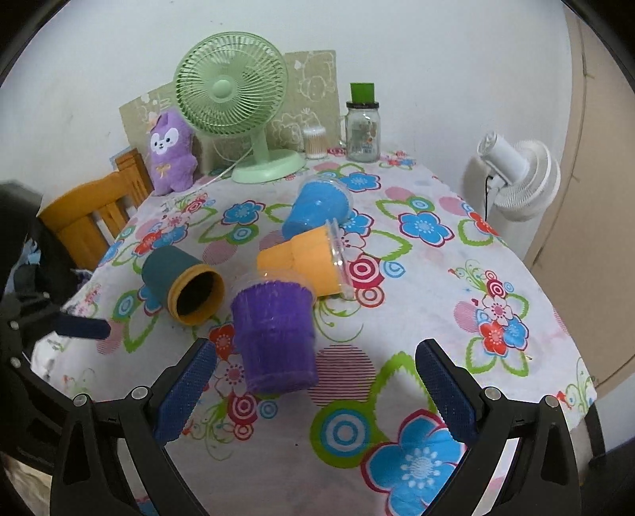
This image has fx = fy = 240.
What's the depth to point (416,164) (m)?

0.501m.

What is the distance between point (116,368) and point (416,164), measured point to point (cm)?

67.0cm.

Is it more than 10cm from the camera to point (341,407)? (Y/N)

Y.

